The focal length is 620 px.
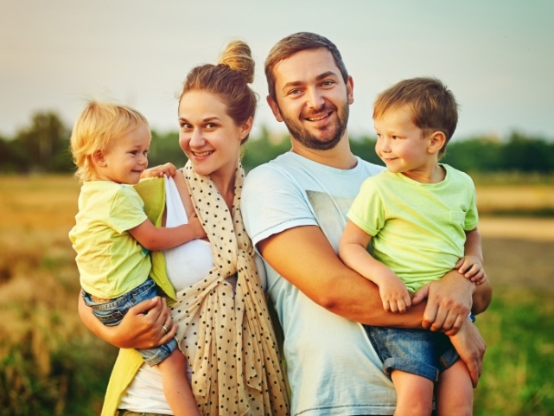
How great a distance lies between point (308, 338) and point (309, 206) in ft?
1.80

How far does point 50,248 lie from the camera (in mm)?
9854

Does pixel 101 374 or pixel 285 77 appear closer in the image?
pixel 285 77

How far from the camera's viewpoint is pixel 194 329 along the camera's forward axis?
2576 mm

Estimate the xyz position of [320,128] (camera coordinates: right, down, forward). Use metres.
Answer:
(0.19, -0.36, 2.81)

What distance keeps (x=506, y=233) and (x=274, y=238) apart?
629 inches

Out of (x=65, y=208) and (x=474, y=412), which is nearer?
(x=474, y=412)

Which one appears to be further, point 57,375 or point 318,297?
point 57,375

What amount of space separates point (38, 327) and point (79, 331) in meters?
0.44

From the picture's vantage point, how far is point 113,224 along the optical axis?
238 centimetres

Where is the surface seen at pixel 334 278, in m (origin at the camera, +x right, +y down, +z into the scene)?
(0.22, 0.27, 2.39)

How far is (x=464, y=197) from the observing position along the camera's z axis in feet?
8.22

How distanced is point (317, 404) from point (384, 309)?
0.48 meters

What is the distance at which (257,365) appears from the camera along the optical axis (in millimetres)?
2607

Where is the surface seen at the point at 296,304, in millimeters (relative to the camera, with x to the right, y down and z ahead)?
(80, 401, 2609)

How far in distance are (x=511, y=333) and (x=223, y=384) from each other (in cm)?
937

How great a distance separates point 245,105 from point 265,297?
2.85 feet

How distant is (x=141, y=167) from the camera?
2.54 meters

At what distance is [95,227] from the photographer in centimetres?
242

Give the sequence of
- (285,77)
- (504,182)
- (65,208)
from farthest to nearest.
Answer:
(504,182), (65,208), (285,77)

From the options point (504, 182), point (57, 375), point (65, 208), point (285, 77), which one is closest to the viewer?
point (285, 77)

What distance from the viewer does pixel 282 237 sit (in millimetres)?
2500

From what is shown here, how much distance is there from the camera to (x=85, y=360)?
671 cm
